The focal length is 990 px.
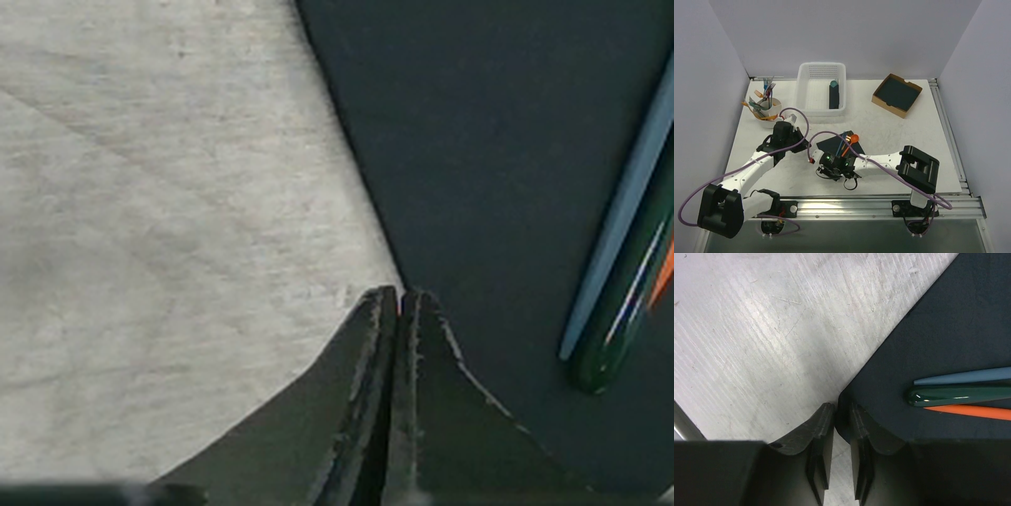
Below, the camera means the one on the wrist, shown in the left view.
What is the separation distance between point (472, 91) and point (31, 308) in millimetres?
114

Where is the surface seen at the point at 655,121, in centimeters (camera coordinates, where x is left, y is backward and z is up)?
(-8.8, -26.5, 3.6)

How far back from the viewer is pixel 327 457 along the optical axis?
8.6cm

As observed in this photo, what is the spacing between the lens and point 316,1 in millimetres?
218

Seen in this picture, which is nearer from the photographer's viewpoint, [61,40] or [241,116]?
[61,40]

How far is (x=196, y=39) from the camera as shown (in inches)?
8.27

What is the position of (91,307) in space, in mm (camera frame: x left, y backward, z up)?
(51, -215, -11)

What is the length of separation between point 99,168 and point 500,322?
0.116 m

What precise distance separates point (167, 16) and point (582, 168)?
12.2cm

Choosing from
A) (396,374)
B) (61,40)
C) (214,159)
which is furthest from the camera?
(214,159)

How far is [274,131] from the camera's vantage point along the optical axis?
224mm

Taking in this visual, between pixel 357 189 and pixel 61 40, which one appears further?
pixel 357 189

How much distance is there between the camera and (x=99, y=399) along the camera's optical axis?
0.725 feet

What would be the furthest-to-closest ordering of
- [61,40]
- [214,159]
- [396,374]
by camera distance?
[214,159] → [61,40] → [396,374]

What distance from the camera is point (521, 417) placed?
0.279 metres

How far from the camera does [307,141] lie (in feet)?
0.748

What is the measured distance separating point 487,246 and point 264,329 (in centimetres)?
6.4

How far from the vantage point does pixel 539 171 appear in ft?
0.853

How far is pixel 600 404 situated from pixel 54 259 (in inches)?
6.55

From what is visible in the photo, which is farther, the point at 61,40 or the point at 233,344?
the point at 233,344

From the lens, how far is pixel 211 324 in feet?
0.750

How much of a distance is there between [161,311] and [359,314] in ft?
0.326

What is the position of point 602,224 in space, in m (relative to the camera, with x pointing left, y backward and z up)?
(-0.075, -0.274, 0.008)
